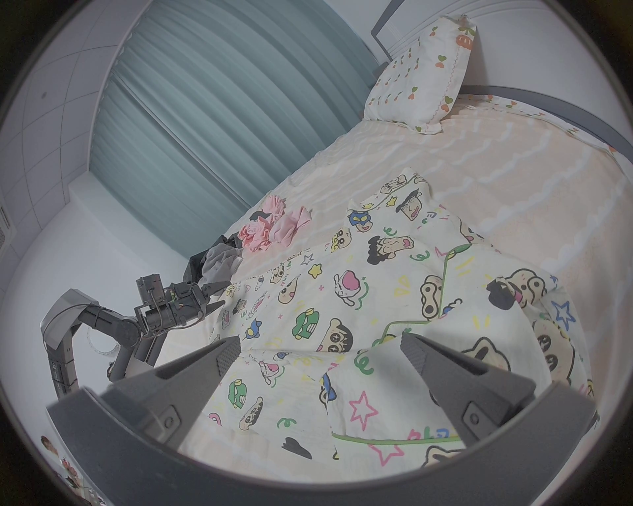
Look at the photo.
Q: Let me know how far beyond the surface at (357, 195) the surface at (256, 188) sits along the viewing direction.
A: Around 119.8 centimeters
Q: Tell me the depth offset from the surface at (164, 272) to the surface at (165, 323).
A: Around -174.9 centimeters
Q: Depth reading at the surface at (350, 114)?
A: Around 112.1 centimeters
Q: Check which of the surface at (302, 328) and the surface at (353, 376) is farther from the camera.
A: The surface at (302, 328)
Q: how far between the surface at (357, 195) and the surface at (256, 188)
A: Around 146.3 centimeters
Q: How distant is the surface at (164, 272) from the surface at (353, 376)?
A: Around 299.0 centimeters
